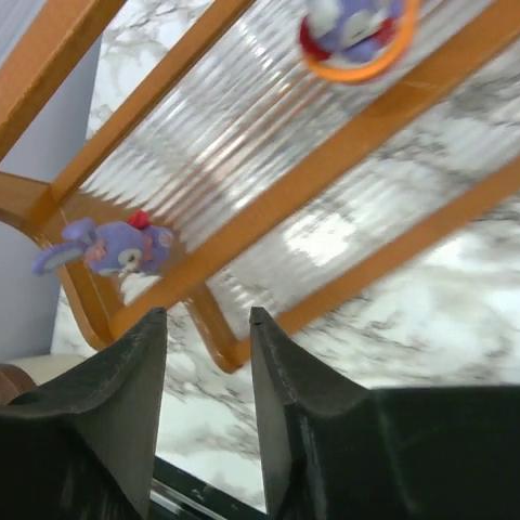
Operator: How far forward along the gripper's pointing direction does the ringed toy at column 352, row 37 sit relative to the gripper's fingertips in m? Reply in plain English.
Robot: Approximately 0.093 metres.
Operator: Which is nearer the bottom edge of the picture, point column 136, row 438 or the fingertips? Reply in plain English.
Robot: Point column 136, row 438 is closer to the bottom edge than the fingertips.
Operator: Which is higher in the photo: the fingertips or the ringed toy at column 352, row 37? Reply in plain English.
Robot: In the photo, the ringed toy at column 352, row 37 appears higher than the fingertips.
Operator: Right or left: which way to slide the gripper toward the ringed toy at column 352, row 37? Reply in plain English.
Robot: Right, as far as I can tell.
